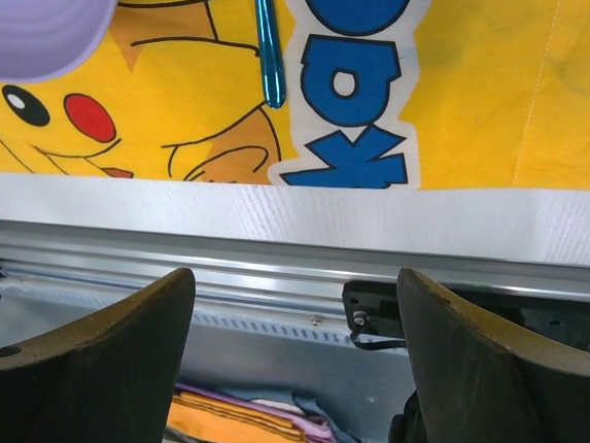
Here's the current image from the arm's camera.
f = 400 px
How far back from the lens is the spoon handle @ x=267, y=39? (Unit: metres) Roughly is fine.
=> Roughly 0.17 m from the viewpoint.
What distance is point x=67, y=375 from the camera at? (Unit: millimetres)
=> Roughly 69 mm.
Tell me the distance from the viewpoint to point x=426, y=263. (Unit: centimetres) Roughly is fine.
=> Estimated at 28 cm.
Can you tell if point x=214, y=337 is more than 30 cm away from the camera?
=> Yep.
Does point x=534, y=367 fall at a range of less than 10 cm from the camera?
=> Yep.
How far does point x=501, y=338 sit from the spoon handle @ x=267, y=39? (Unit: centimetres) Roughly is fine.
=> Estimated: 15 cm.
